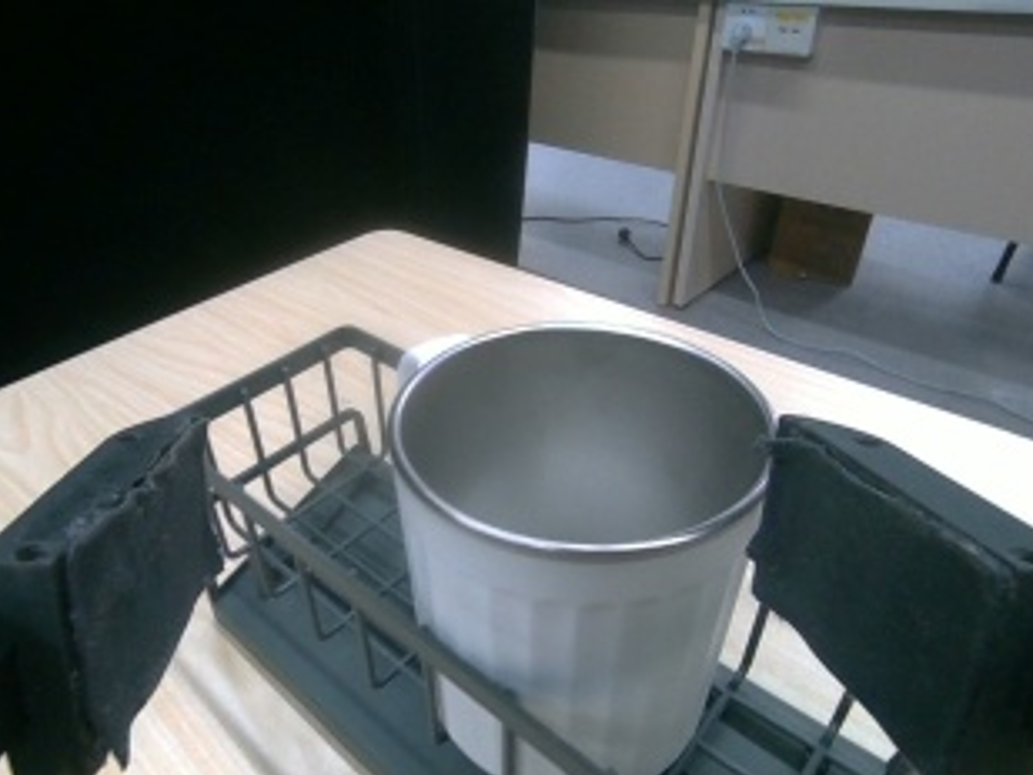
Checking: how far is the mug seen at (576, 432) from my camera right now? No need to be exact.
Approximately 0.21 m.

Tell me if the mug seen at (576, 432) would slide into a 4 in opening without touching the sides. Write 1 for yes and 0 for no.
1

